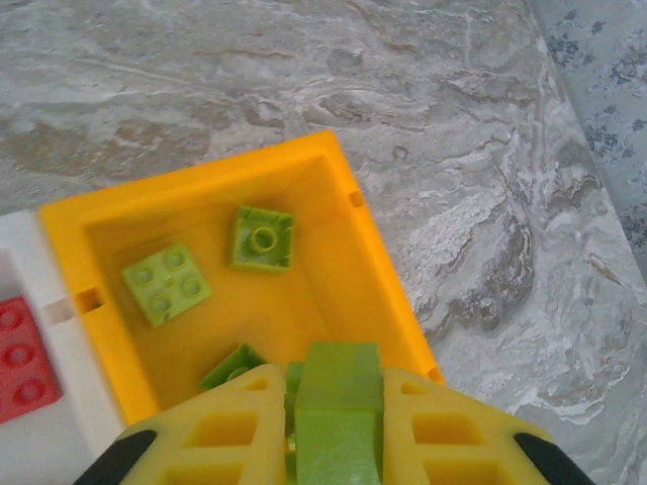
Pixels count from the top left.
Q1. Of the orange bin near x=376, y=265 and the light-green lego near x=339, y=369, which has the smaller depth?
A1. light-green lego

Q2. Can you tell how far the surface at x=598, y=240 is from the camera (cm)? Digits only.
A2. 38.0

Q3. Work out how far the surface at x=223, y=241 is from the camera's viewpoint. Answer in cm. Digits only.
A3. 22.4

Q4. I need to know: is the surface at x=427, y=169 over 10 cm from the camera? Yes or no?
A4. yes

Q5. I need to know which of the surface at x=142, y=100 and the surface at x=65, y=323 is farther from the camera.
A5. surface at x=142, y=100

